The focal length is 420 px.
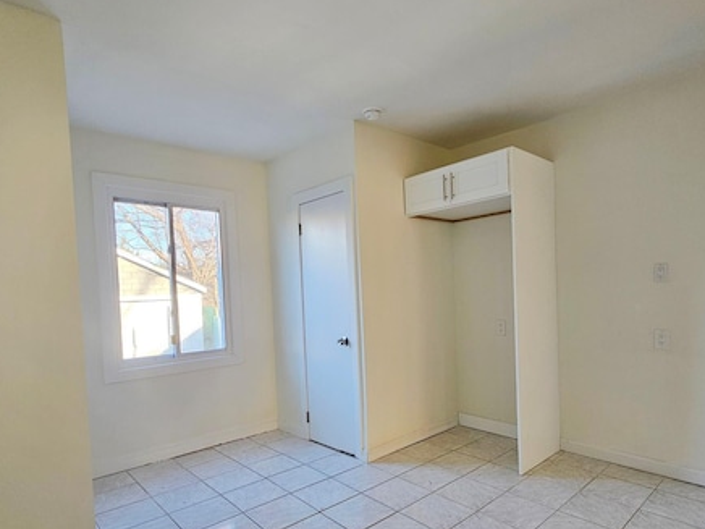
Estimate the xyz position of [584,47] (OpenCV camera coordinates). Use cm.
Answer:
(121, -110, 226)

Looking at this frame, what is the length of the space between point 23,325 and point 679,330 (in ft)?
11.3

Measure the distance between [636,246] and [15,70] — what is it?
338 cm

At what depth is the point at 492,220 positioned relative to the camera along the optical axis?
3.52 meters

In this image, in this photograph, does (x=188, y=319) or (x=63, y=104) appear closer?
(x=63, y=104)

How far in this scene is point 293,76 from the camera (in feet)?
8.34

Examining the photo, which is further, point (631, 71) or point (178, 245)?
point (178, 245)

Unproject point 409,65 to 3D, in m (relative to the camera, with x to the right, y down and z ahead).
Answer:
(0.33, -1.06, 2.44)

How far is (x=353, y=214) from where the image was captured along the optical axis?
3144 mm

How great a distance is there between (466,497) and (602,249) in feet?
6.13

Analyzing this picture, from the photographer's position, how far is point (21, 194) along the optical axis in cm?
190

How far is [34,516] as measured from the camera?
1763 mm

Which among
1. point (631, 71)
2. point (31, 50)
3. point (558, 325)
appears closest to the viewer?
point (31, 50)

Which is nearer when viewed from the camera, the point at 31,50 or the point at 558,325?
the point at 31,50

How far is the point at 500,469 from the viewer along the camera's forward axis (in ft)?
8.84

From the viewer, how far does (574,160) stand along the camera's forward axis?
9.82ft

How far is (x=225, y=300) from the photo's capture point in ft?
12.2

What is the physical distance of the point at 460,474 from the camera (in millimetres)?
2661

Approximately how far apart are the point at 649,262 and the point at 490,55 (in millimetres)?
1603

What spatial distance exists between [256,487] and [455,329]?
211 cm

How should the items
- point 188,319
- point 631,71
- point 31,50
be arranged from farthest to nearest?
1. point 188,319
2. point 631,71
3. point 31,50

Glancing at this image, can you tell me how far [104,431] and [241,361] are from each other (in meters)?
1.13

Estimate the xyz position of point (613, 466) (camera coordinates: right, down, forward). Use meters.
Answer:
(1.78, 1.38, 2.63)
